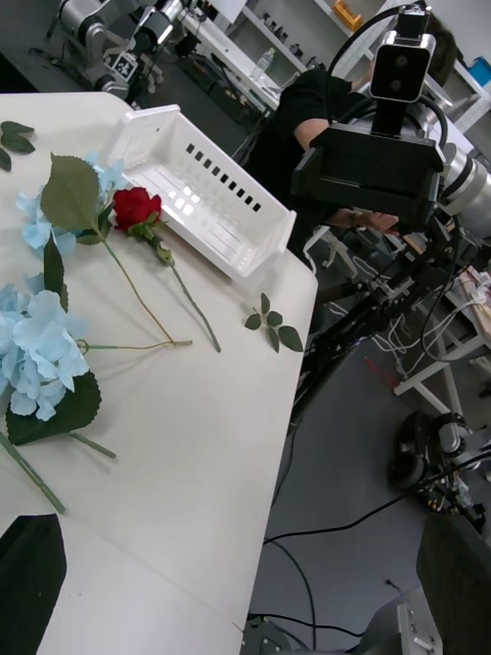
How far is it from the single red rose near [133, 205] over to pixel [442, 284], in inches?
Answer: about 29.1 inches
I want to know how far pixel [340, 174] is from pixel [97, 567]. Measure in inches.
Answer: about 16.3 inches
